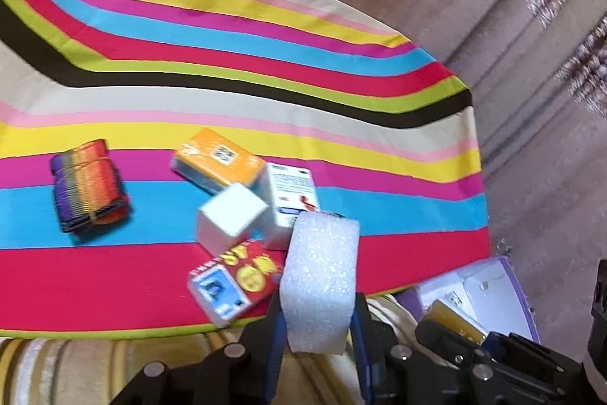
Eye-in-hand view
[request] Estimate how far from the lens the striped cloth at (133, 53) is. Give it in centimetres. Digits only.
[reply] 28.8
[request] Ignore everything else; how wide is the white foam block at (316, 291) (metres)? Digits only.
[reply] 0.027
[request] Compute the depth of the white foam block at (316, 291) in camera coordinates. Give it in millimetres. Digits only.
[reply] 96
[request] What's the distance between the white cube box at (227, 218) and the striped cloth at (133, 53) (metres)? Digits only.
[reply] 0.365
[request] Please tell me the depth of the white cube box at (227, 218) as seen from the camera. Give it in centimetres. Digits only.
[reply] 18.4
